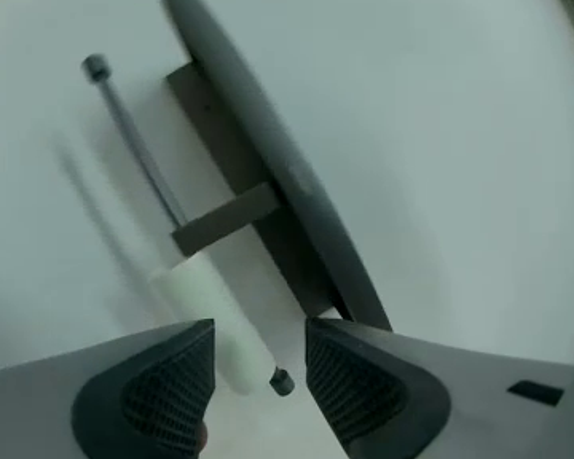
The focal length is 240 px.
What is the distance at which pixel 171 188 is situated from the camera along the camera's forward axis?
20.7 cm

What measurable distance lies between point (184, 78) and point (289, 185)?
162 mm

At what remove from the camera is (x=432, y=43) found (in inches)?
9.43

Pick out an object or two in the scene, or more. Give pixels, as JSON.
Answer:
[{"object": "narrow white tube", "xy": [201, 314]}, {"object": "thin metal rod", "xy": [134, 144]}]

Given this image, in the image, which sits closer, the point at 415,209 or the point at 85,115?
the point at 85,115

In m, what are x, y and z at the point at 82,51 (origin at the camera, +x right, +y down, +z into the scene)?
(-0.217, -0.187, 0.162)

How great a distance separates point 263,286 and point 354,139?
17.4 cm

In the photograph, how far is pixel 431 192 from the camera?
26.1cm

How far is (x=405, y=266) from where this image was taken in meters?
0.267

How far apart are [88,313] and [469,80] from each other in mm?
560

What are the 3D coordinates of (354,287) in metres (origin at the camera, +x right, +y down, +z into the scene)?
(0.040, 0.034, 0.139)

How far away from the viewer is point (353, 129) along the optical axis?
0.758ft

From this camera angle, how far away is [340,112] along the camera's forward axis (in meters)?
0.226

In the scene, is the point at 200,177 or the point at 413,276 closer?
the point at 200,177

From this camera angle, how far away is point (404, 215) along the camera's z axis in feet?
0.842

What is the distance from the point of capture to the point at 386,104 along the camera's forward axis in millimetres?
235

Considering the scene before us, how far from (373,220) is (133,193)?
245mm
